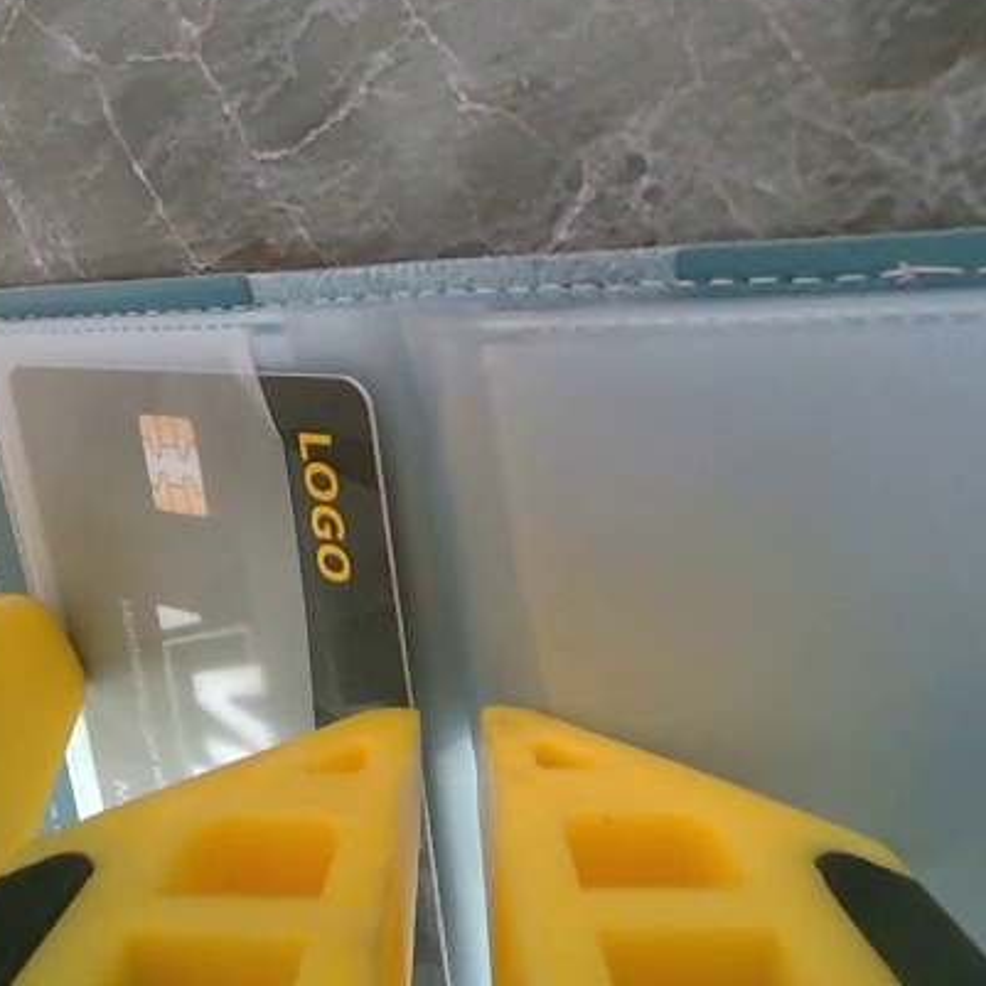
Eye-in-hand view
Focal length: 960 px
- On which side, left or right, of the fingers is the wallet?
= right
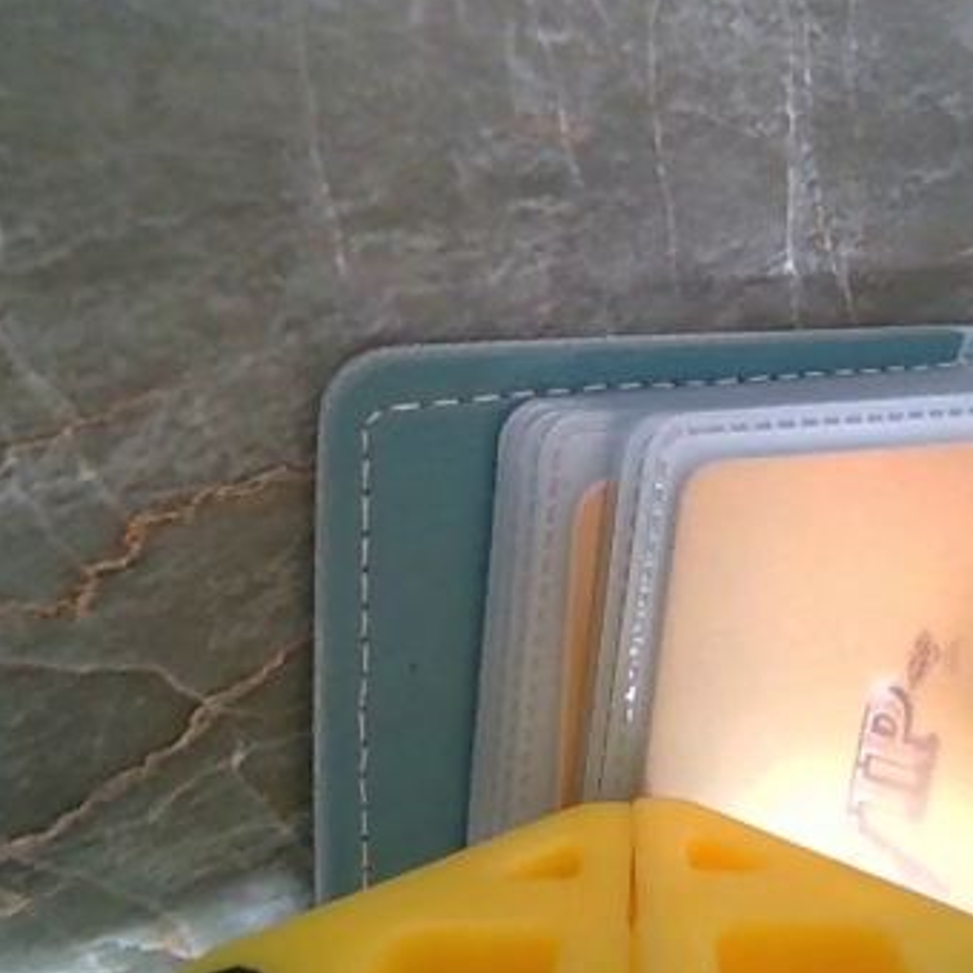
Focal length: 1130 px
- On which side, left or right, of the fingers is the tan-orange credit card near <894, 628>?
= right
